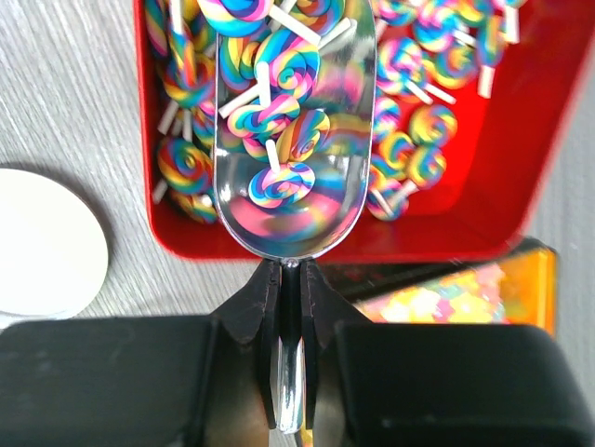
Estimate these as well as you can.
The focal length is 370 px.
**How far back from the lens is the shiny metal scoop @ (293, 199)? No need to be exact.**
Around 13 cm.

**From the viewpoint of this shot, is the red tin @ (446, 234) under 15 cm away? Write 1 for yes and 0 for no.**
0

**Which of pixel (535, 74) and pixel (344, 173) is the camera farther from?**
Pixel (535, 74).

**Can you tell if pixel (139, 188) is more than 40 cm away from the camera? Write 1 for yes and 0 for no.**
0

